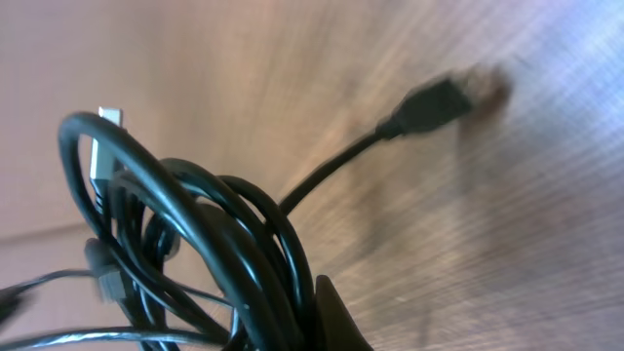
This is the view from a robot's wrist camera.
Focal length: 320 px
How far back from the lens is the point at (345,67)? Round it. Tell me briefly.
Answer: The point at (345,67) sits 8 inches from the camera.
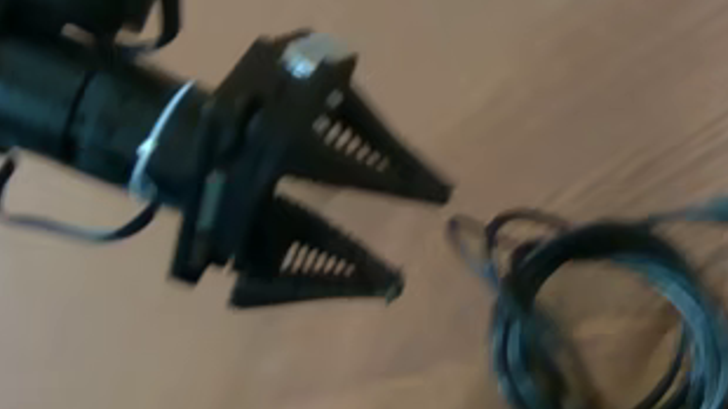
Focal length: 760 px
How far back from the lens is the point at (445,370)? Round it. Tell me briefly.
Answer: The point at (445,370) sits 21 inches from the camera.
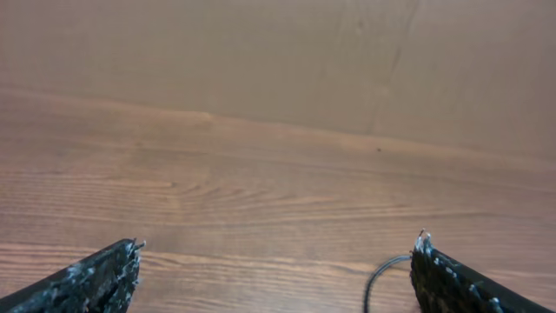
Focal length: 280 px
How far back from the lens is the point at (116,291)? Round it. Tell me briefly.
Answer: The point at (116,291) sits 3 inches from the camera.
